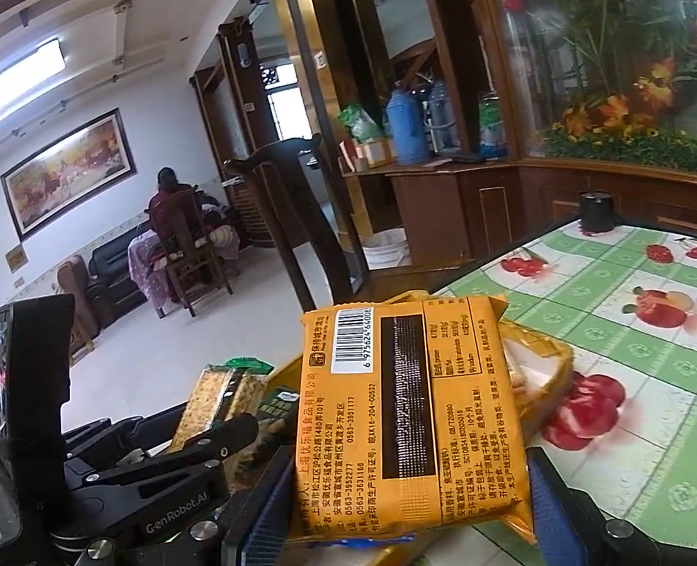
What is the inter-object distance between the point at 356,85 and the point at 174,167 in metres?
3.437

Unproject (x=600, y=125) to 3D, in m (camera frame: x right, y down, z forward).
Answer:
(0.799, -0.573, 1.023)

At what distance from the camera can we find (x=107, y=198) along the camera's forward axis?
162.52 inches

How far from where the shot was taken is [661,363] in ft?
0.793

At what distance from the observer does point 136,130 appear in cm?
419.8

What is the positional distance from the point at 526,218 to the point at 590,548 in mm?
1534

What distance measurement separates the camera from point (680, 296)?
1.014 feet

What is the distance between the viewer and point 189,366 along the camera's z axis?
89.74 inches

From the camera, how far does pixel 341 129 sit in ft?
6.688

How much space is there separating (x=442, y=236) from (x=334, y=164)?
866 mm

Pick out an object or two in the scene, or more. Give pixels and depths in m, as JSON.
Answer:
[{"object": "orange biscuit pack", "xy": [404, 421], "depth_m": 0.105}]

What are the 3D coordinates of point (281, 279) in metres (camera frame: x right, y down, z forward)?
(-0.540, -0.034, 3.116)

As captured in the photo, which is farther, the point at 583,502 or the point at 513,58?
the point at 513,58

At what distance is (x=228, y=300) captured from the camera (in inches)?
121.63

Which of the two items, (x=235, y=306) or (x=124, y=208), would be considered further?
(x=124, y=208)

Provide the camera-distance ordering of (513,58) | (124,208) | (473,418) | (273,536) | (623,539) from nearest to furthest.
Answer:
(623,539)
(273,536)
(473,418)
(513,58)
(124,208)

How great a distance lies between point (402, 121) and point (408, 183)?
293 millimetres

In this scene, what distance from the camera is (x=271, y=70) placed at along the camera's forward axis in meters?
4.575
